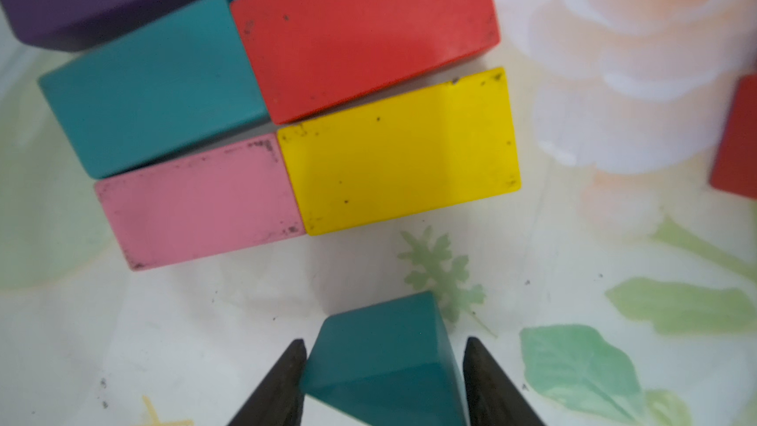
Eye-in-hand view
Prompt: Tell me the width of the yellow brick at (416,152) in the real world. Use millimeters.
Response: 29 mm

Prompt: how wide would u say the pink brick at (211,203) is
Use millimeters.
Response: 28 mm

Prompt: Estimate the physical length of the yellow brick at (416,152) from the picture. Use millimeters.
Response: 60 mm

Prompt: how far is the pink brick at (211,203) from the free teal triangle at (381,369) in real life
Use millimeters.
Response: 64 mm

